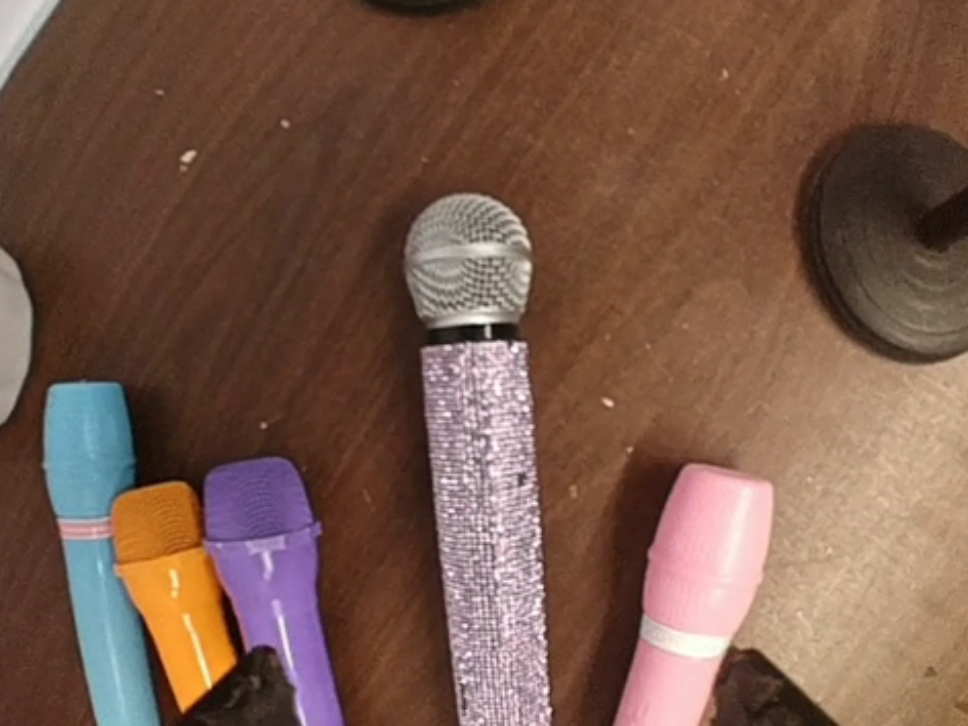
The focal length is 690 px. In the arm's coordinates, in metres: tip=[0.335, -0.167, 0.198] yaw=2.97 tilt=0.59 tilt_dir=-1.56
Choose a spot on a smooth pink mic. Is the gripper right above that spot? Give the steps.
Smooth pink mic: at (686, 642)
Going straight down, the gripper lands at: (559, 529)
Gap right in the image: about 0.048 m
Gap up in the image: about -0.039 m
Image right, in the arm's axes = (cos(yaw), sin(yaw)) = (cos(2.97), sin(2.97)) = (-0.985, 0.171)
Image up, in the arm's axes = (-sin(yaw), cos(yaw)) = (-0.171, -0.985)
Move = gap right * image right + gap up * image up = 0.048 * (-0.985, 0.171) + (-0.039) * (-0.171, -0.985) = (-0.041, 0.047) m
Goal = tip + move = (0.335, -0.167) + (-0.041, 0.047) = (0.294, -0.120) m
Distance to move = sqrt((-0.041)^2 + 0.047^2) = 0.062 m
Lined up (within 0.02 m)? 0.062 >= 0.02, so no
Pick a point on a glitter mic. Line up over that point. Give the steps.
Glitter mic: at (485, 519)
Going straight down, the gripper lands at: (559, 529)
Gap right in the image: about -0.026 m
Gap up in the image: about 0.009 m
Image right, in the arm's axes = (cos(yaw), sin(yaw)) = (cos(2.97), sin(2.97)) = (-0.985, 0.171)
Image up, in the arm's axes = (-sin(yaw), cos(yaw)) = (-0.171, -0.985)
Move = gap right * image right + gap up * image up = -0.026 * (-0.985, 0.171) + 0.009 * (-0.171, -0.985) = (0.024, -0.013) m
Goal = tip + move = (0.335, -0.167) + (0.024, -0.013) = (0.359, -0.180) m
Distance to move = sqrt(0.024^2 + (-0.013)^2) = 0.027 m
Lined up already (within 0.02 m)? 0.027 >= 0.02, so no
